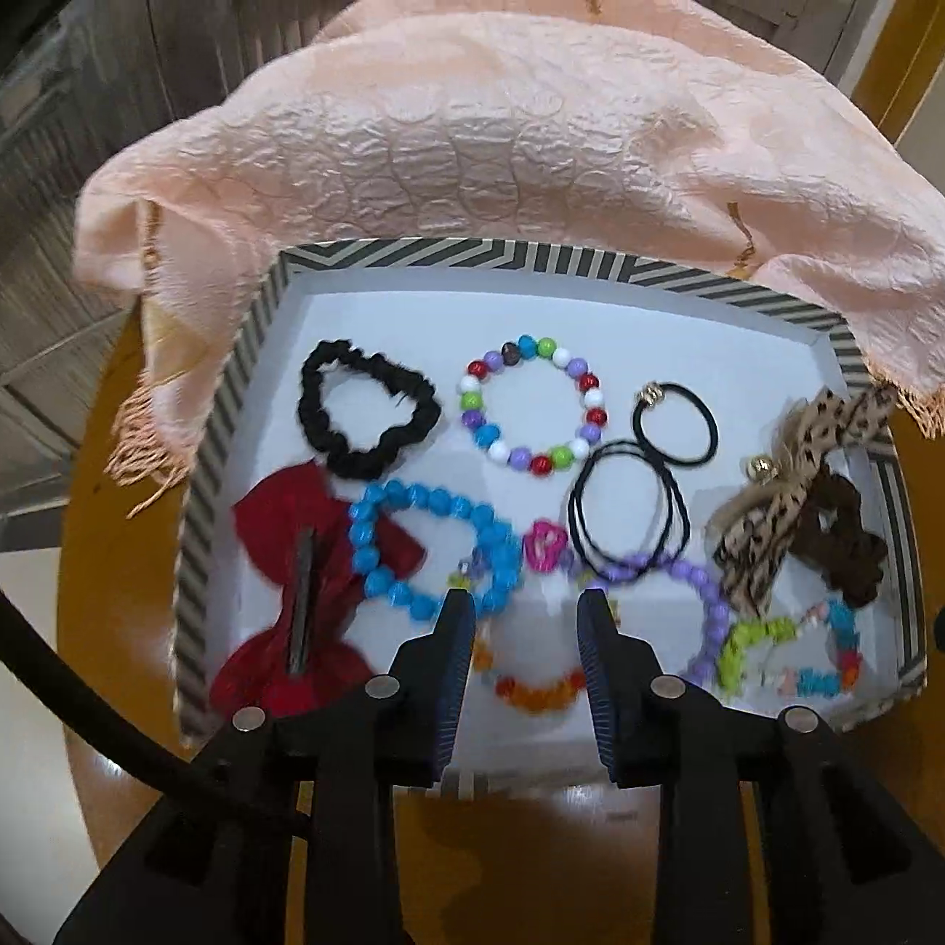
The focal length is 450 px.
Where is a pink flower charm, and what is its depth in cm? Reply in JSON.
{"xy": [546, 543], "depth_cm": 17.5}
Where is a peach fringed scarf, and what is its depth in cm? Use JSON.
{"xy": [634, 126], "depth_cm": 16.5}
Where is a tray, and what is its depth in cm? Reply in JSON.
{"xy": [428, 303], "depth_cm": 21.3}
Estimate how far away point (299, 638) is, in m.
0.14
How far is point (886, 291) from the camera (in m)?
0.21
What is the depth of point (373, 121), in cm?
13.8
